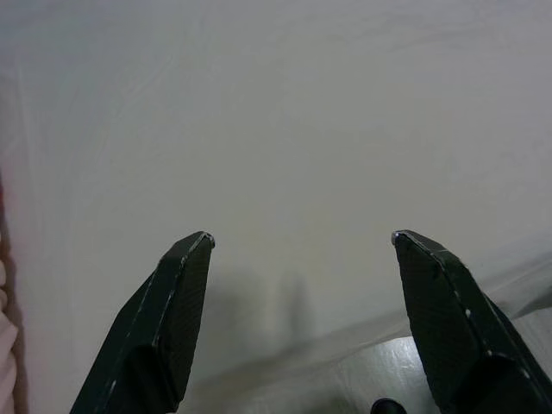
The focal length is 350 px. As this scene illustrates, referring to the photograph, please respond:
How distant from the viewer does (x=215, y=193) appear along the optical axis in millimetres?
330

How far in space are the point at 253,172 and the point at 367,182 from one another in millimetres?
105

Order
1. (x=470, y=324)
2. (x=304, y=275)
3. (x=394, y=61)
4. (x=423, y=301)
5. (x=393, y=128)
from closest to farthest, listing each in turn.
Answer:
1. (x=470, y=324)
2. (x=423, y=301)
3. (x=304, y=275)
4. (x=393, y=128)
5. (x=394, y=61)

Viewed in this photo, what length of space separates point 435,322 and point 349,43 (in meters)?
0.358

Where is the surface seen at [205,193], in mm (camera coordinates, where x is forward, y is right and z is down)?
(333, -71, -12)

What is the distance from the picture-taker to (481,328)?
0.224 feet

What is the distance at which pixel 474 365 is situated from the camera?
0.222ft

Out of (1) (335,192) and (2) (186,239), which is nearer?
(2) (186,239)

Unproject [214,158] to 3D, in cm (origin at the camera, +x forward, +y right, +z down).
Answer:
(34.7, -6.6, -4.7)

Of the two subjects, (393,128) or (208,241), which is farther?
(393,128)

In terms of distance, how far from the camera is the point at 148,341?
0.218 feet

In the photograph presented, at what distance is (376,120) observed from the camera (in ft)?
1.095

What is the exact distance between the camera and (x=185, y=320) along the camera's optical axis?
0.083 m

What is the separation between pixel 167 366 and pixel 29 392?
366 mm

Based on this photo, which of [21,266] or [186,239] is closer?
[186,239]

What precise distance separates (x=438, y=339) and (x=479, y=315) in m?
0.014

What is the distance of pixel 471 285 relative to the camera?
0.077m

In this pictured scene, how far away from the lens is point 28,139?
0.424m

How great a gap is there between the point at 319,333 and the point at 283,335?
3.0 cm

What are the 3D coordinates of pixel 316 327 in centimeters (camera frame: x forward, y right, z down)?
(28.9, 2.9, 9.9)

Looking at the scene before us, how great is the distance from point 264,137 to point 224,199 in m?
0.073

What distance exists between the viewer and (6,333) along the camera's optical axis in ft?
1.139

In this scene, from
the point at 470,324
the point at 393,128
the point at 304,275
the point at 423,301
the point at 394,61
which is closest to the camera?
the point at 470,324
